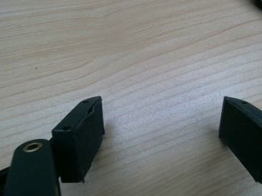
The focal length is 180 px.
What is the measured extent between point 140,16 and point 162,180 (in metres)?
0.134

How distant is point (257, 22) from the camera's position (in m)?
0.146

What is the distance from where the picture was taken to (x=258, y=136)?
0.061 meters

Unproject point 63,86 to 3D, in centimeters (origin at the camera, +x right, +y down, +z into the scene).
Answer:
(-4.6, -0.8, 12.6)

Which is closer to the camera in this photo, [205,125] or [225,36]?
[205,125]

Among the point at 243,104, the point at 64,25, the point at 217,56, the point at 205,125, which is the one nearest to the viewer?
the point at 243,104

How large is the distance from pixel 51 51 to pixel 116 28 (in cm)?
5.6

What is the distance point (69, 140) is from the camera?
62mm

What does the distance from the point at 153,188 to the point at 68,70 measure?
0.098m

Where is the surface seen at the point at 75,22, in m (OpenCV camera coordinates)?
(-0.048, -0.067, 0.160)

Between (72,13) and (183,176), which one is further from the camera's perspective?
(72,13)

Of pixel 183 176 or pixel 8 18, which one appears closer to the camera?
pixel 183 176

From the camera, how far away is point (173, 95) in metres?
0.116

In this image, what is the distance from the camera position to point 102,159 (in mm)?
100

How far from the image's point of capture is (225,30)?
14.3 cm

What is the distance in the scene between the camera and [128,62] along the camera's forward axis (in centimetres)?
13.3

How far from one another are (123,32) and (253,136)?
0.122 meters

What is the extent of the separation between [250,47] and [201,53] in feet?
0.128

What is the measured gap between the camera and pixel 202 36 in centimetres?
14.1

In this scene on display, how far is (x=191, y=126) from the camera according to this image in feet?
0.342

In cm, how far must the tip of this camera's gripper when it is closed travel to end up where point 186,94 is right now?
2.1

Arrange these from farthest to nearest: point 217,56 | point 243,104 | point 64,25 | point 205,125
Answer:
point 64,25
point 217,56
point 205,125
point 243,104

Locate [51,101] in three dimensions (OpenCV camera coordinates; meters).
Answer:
(-0.052, 0.002, 0.121)

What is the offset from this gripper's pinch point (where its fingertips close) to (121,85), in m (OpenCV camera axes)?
(-0.024, -0.016, 0.011)

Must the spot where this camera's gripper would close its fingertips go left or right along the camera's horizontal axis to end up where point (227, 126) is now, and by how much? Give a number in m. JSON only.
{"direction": "right", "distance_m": 0.028}

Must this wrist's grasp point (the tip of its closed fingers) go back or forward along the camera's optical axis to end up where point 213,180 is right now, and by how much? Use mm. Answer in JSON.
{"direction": "back", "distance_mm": 23}

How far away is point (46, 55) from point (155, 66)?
0.085 m
